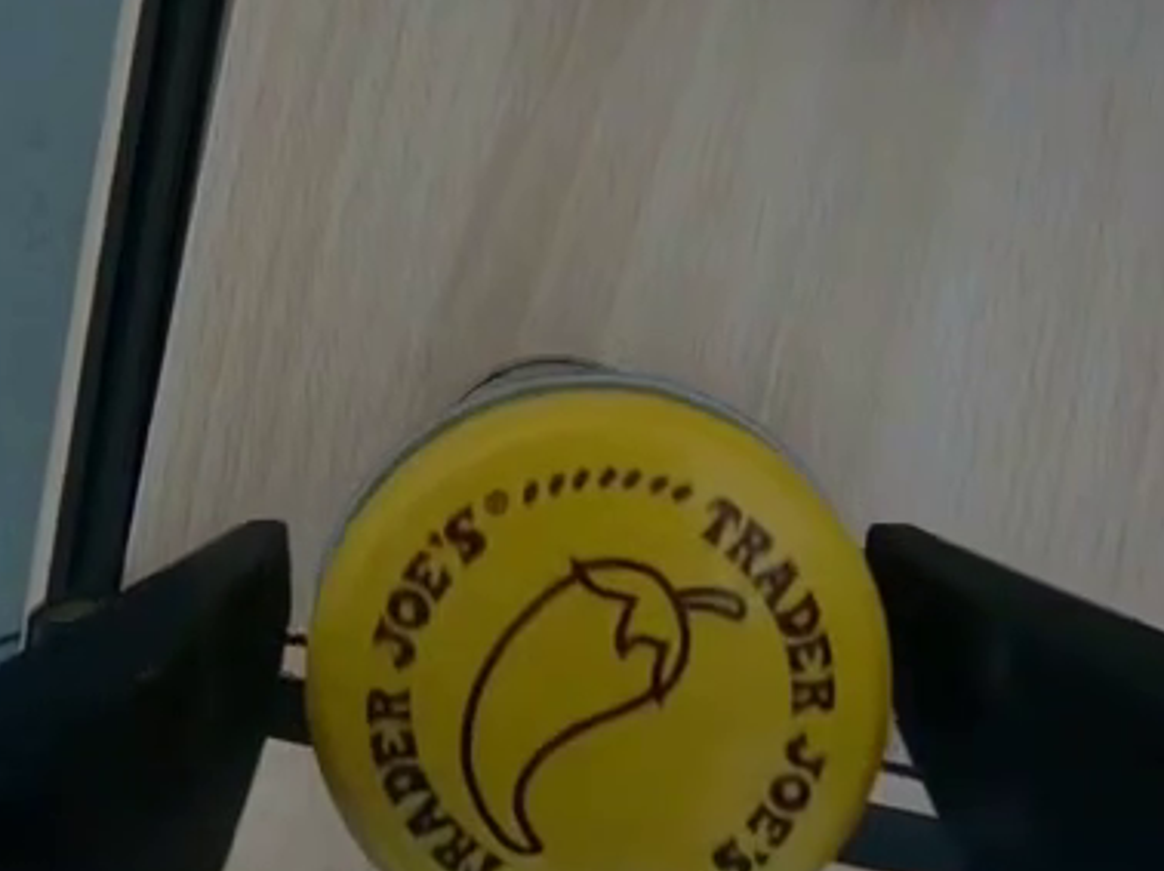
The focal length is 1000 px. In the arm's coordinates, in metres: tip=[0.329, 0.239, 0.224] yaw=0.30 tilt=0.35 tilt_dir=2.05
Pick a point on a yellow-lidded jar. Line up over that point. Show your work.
Yellow-lidded jar: pixel (605, 650)
Going straight down, the gripper lands at: (592, 571)
Error right in the picture ~ 0.001 m
Error up in the picture ~ -0.001 m
Picture right, in the arm's axes = (cos(yaw), sin(yaw)) = (cos(0.30), sin(0.30)) = (0.955, 0.296)
Picture up, in the arm's axes = (-sin(yaw), cos(yaw)) = (-0.296, 0.955)
Move = error right * picture right + error up * picture up = 0.001 * (0.955, 0.296) + (-0.001) * (-0.296, 0.955) = (0.001, -0.001) m
Goal = tip + move = (0.329, 0.239) + (0.001, -0.001) = (0.330, 0.238) m
Distance to move = sqrt(0.001**2 + (-0.001)**2) = 0.001 m
Lined up before moving (within 0.02 m)? 0.001 < 0.02, so yes
